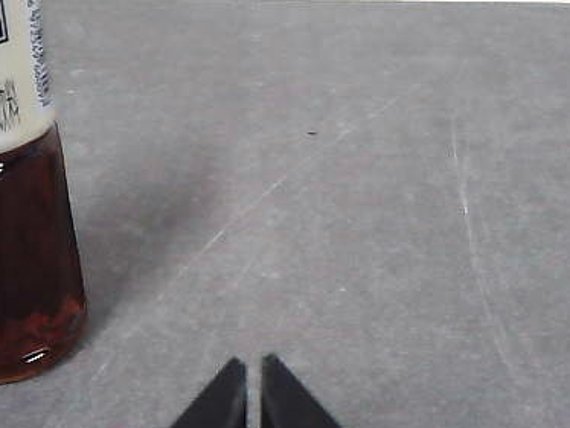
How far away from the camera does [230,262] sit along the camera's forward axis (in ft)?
1.090

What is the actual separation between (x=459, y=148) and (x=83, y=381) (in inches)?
11.04

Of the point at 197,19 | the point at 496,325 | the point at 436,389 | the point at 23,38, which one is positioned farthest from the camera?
the point at 197,19

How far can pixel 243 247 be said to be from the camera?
34.3cm

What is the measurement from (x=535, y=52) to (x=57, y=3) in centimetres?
43.0

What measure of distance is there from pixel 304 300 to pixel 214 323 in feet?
0.142

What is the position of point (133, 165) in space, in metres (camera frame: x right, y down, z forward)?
(-0.090, -0.029, 0.402)

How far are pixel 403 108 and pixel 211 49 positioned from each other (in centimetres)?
17.2

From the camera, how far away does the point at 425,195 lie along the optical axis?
1.288ft

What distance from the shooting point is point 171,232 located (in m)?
0.349

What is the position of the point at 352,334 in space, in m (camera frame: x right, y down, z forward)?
(0.029, 0.052, 0.297)

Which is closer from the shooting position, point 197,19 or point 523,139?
point 523,139

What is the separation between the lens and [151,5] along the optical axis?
2.120 feet

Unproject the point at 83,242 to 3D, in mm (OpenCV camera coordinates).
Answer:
(-101, 14, 338)

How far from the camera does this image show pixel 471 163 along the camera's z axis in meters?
0.426

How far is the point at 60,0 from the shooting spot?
641 millimetres

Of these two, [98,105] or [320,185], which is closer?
[320,185]

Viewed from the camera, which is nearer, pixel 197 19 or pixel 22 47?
pixel 22 47

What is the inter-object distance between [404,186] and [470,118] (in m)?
0.111

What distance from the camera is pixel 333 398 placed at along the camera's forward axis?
267 mm

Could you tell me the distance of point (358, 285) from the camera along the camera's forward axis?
32.4cm

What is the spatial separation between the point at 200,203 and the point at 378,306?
11.8 centimetres

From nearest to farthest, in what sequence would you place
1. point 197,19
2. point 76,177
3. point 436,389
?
point 436,389, point 76,177, point 197,19
